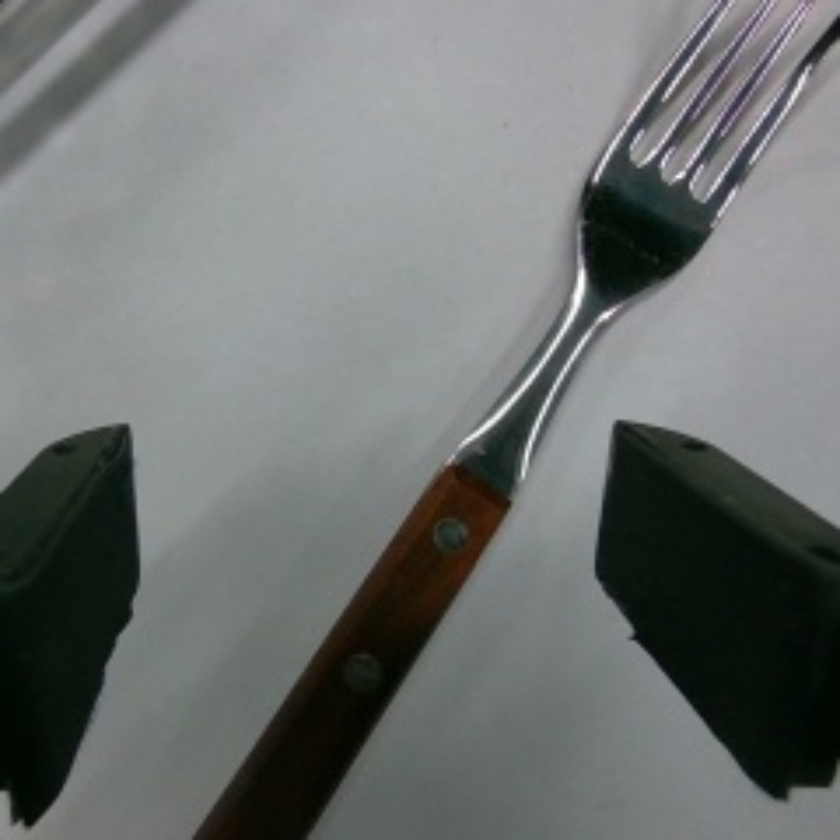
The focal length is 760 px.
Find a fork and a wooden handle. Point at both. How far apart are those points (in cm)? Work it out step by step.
Fork: pixel (680, 159), depth ≈ 13.8 cm
Wooden handle: pixel (271, 799), depth ≈ 12.6 cm
Gap in the image plane ≈ 13.4 cm
Depth gap = 13.8 - 12.6 = 1.2 cm
Total distance = √(gap in the image plane² + depth gap²) = √(13.4² + 1.2²) = 13.5 cm
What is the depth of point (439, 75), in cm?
14.2
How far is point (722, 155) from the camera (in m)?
0.138
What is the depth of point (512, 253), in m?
0.139
